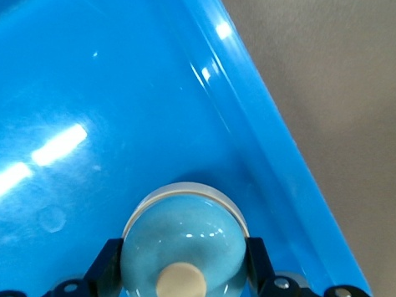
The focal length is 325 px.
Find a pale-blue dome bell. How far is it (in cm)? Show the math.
Pixel: (183, 254)
Opposite edges: (121, 254), (245, 257)
Span in the image = sqrt((245 - 121)**2 + (257 - 254)**2) = 124 px
Actual span ~ 5.3 cm
Distance = focal length * actual span / span in the image = 325 * 5.3 / 124 = 13.9 cm
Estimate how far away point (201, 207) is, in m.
0.14
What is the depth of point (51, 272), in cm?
18.8
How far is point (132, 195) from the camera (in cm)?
18.0
